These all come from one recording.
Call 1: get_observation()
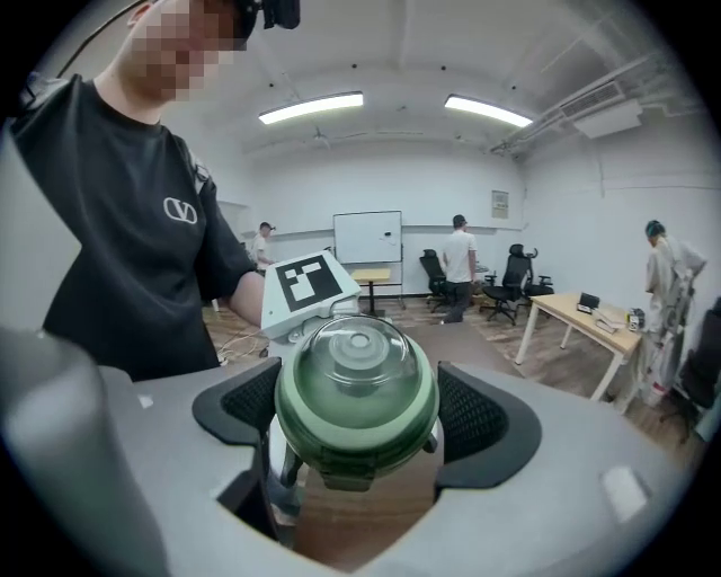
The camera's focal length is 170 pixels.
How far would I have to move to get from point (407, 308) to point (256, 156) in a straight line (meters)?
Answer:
4.4 m
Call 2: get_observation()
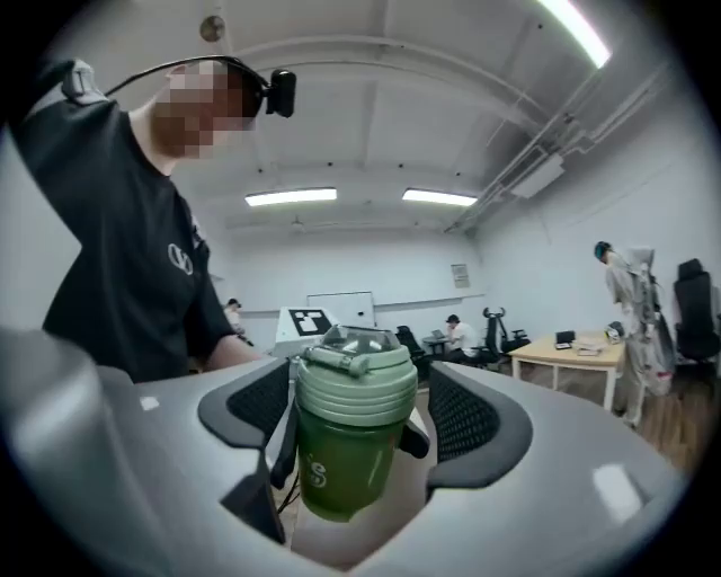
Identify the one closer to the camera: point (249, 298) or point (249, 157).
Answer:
Point (249, 157)
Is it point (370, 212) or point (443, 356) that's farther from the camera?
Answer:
Point (370, 212)
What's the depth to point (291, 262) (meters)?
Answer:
3.4 m
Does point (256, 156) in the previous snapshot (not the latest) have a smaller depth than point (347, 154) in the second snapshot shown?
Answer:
No
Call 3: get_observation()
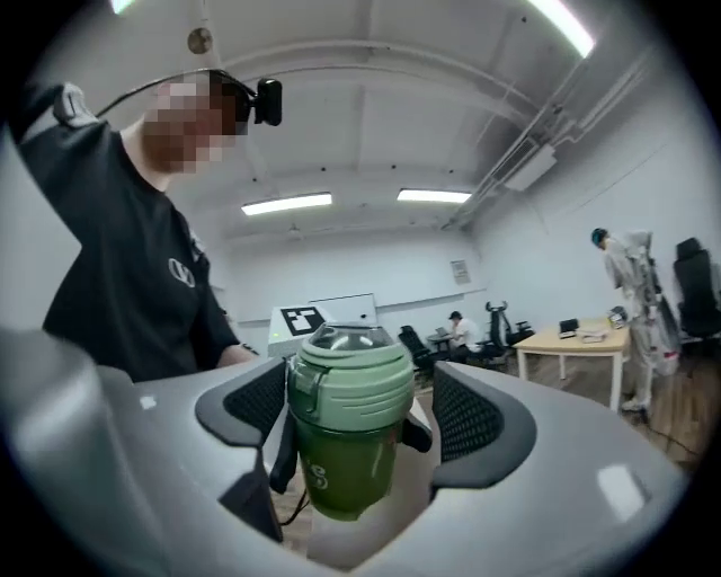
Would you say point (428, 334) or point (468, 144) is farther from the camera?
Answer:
Point (428, 334)
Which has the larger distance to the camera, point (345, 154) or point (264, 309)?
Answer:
Point (264, 309)
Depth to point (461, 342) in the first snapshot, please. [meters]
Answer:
0.8 m
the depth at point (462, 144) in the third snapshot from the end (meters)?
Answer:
2.5 m
